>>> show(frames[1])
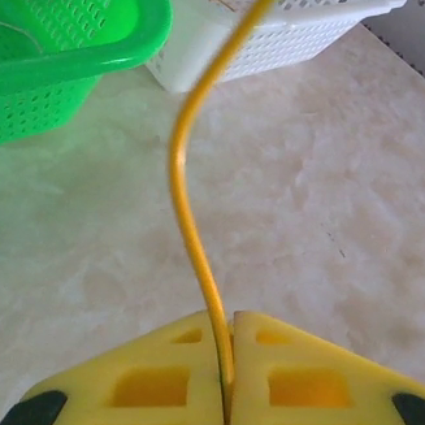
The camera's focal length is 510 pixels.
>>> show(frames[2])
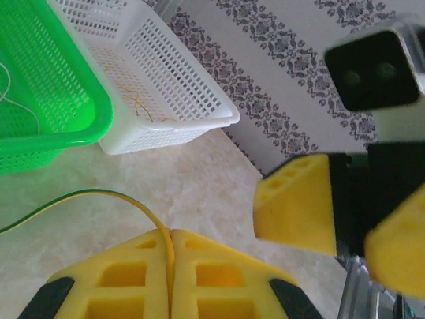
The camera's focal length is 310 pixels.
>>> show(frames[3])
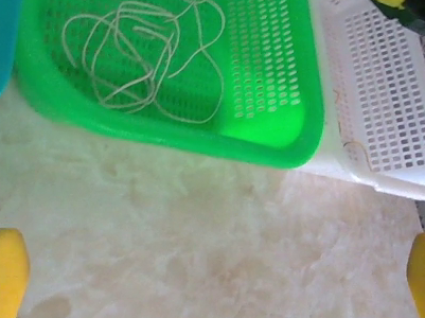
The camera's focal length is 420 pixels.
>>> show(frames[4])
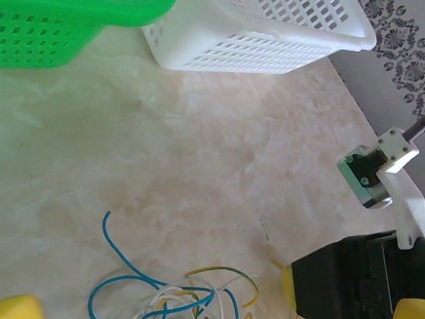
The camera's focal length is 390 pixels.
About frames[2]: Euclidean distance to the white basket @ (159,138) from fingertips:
34 cm
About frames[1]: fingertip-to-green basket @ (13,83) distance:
16 cm
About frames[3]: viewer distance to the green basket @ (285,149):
32 cm
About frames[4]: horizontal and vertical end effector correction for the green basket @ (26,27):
left 10 cm, up 5 cm
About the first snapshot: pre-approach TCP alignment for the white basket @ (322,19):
right 6 cm, up 0 cm
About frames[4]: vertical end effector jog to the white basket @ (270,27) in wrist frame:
up 5 cm
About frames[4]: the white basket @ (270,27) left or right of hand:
right
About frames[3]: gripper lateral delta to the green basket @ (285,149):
right 5 cm
